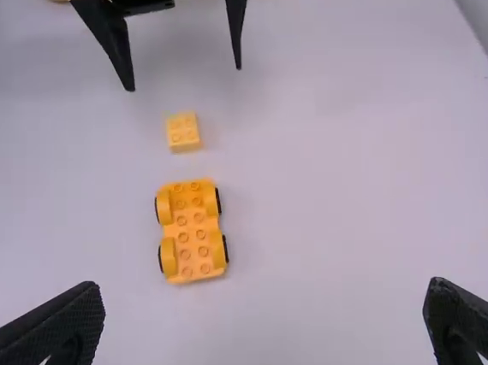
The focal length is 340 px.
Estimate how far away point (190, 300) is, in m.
0.310
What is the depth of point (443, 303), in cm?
8.5
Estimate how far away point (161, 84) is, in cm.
39.9
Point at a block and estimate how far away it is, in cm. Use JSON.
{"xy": [182, 125], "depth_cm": 35.7}
